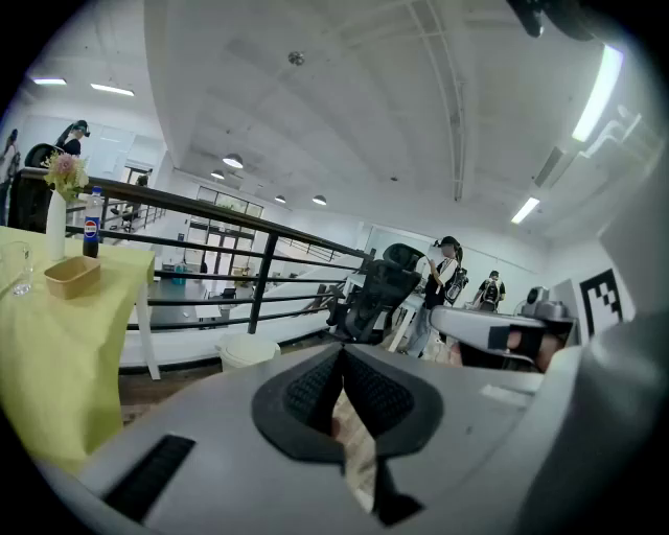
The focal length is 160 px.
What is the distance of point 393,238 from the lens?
5089mm

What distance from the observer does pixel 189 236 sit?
16.203 ft

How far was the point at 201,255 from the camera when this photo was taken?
17.541 feet

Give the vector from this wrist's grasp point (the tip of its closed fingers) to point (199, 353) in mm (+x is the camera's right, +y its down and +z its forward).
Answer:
(-873, 505, 632)

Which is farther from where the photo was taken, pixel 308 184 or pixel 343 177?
pixel 308 184

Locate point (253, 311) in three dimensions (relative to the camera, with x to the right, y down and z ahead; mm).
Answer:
(-621, 349, 1097)

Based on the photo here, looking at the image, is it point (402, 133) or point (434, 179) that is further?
point (434, 179)

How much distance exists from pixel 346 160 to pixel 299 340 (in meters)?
4.532

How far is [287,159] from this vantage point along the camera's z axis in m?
4.411

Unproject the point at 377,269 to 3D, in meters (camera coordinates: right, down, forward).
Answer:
(0.282, 0.021, 1.034)

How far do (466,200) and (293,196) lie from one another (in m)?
6.405

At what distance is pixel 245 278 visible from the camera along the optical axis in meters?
0.987

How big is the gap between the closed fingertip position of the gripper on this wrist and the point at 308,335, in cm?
156.8

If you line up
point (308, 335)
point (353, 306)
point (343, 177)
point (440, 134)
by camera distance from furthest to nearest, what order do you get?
point (343, 177), point (440, 134), point (308, 335), point (353, 306)

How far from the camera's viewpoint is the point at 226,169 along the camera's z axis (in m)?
4.622

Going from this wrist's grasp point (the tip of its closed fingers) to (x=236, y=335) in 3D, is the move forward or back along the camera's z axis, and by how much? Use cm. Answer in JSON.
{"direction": "forward", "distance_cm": 60.2}

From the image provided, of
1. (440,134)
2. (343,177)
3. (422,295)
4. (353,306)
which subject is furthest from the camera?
(343,177)

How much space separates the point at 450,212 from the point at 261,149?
586.8cm

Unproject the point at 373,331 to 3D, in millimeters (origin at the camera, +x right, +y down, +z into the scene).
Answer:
(292, 506, 1145)

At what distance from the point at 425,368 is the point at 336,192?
617.5 centimetres

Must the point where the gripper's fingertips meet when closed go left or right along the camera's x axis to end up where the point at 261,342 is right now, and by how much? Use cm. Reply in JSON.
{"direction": "left", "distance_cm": 40.2}

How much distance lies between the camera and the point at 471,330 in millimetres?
112

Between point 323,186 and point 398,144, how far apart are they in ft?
11.592

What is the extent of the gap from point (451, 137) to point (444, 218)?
2.487 m

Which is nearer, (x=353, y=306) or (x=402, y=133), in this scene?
(x=353, y=306)

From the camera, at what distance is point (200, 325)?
805mm

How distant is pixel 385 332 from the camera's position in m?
1.200
